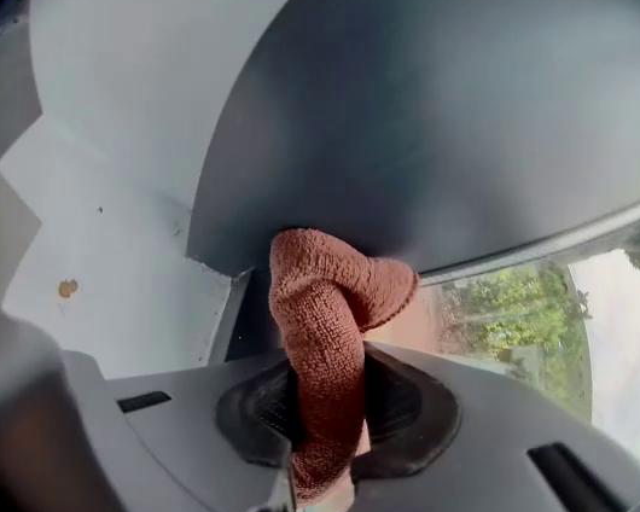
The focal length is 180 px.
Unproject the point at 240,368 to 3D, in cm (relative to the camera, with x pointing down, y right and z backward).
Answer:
(4.9, -3.5, -7.1)

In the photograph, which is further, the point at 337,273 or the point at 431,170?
the point at 337,273

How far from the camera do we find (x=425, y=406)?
44 mm

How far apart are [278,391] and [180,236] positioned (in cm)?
16.4

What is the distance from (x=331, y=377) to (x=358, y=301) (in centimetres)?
4.0

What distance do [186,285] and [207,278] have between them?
2.0 cm

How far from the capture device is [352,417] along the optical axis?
71mm

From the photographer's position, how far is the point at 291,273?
90 millimetres

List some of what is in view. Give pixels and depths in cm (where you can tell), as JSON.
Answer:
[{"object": "rust-brown terry cloth", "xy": [320, 307], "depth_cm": 8.2}, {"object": "window glass", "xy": [527, 307]}]

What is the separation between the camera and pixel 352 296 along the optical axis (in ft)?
0.309

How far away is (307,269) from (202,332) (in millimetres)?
130

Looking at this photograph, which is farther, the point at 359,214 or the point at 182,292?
the point at 182,292

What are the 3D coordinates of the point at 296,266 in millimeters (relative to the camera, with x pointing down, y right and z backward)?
(5, -12, -90)

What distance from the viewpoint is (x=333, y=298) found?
0.086m

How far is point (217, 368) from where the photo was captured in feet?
0.229

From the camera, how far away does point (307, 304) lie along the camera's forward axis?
82 mm

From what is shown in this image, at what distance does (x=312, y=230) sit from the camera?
99mm

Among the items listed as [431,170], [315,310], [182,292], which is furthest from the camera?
[182,292]
